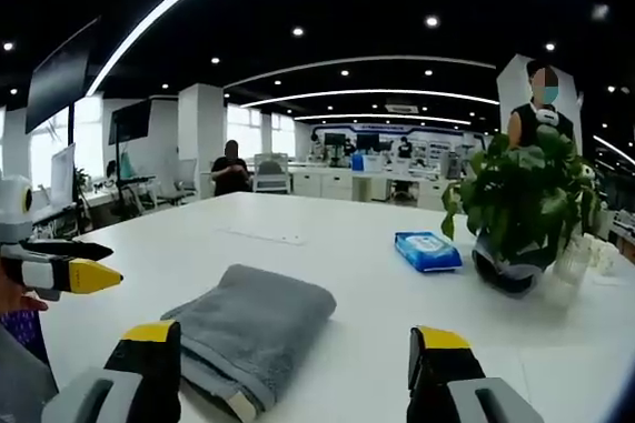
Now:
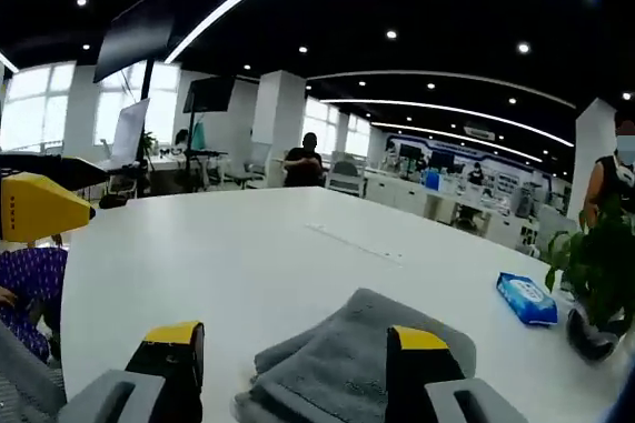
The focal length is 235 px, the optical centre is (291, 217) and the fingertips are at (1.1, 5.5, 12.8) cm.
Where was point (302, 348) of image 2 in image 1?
[188, 308]
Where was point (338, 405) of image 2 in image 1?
[206, 338]
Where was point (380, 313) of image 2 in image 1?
[247, 279]
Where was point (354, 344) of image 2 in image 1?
[225, 301]
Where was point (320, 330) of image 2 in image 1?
[203, 296]
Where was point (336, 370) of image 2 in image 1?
[209, 318]
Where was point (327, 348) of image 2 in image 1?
[204, 305]
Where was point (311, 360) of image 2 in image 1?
[193, 313]
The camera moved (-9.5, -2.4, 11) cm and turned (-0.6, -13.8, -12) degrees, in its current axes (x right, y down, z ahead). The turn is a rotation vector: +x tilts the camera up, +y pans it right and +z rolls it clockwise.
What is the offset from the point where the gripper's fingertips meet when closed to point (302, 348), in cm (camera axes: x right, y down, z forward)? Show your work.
Match in image 1: (188, 308)
Lens distortion: too large to triangulate
Depth: about 18.2 cm
Right of the camera: about 1.0 cm
Down from the camera: about 11.5 cm
From the fingertips = (right, down, depth) - fingertips = (1.0, 11.5, 18.2) - (1.1, 5.5, 12.8) = (-0.1, 6.0, 5.4) cm
If I closed now, would that point be between the fingertips? no
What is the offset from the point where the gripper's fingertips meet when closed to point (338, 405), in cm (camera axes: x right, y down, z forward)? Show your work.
Match in image 1: (206, 338)
Lens distortion: too large to triangulate
Depth: about 13.7 cm
Right of the camera: about 3.7 cm
Down from the camera: about 14.8 cm
From the fingertips = (right, down, depth) - fingertips = (3.7, 14.8, 13.7) - (1.1, 5.5, 12.8) = (2.6, 9.3, 0.9) cm
If I closed now, would that point be between the fingertips? no
